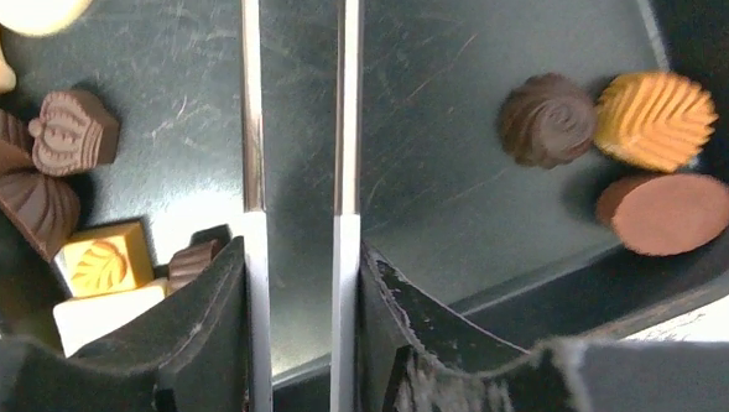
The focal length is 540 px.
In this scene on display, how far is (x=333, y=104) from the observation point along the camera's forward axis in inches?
6.73

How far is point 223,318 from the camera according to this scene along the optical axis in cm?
9.0

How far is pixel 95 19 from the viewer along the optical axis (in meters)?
0.159

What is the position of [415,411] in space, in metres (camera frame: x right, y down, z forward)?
(0.006, 0.023, 0.063)

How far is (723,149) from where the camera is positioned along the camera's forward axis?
6.84 inches

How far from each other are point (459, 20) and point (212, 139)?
87mm

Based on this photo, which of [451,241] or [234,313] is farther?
[451,241]

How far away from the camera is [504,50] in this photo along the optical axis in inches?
6.77

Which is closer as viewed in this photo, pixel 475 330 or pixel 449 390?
pixel 449 390

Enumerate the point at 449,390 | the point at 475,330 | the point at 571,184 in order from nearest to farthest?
the point at 449,390
the point at 475,330
the point at 571,184

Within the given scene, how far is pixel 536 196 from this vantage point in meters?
0.183

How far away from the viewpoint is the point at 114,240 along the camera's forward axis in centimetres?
15.9

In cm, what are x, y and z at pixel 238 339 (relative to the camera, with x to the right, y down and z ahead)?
(-2.5, 2.6, 10.5)

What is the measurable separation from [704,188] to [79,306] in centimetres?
19.3

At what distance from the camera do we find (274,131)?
6.73 inches

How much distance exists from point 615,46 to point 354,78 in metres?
0.100

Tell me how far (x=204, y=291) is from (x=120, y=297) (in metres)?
0.077

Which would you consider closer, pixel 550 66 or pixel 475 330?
pixel 475 330

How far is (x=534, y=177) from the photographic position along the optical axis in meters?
0.182

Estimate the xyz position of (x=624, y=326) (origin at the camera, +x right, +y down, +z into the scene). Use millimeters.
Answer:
(75, 35, 167)

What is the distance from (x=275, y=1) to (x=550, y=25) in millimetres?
86

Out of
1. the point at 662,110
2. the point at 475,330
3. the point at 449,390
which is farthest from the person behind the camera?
the point at 662,110

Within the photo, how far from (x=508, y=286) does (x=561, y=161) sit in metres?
0.047
